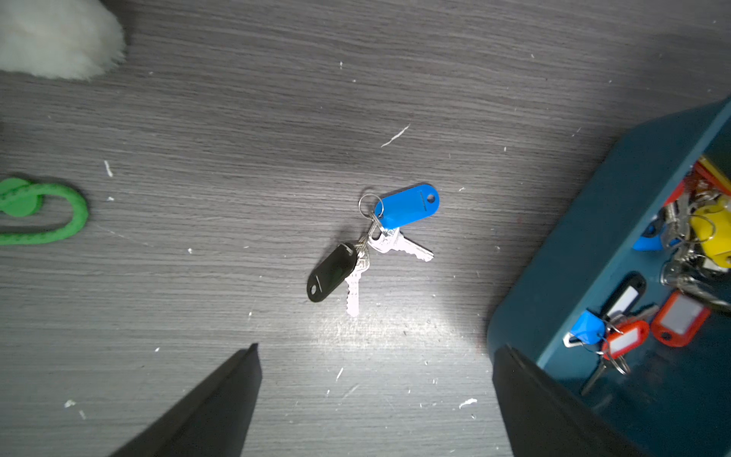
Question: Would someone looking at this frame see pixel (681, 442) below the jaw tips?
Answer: yes

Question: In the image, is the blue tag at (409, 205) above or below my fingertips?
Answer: above

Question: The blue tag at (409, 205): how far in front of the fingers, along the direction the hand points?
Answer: 106 mm

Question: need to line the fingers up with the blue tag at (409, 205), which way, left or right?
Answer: right

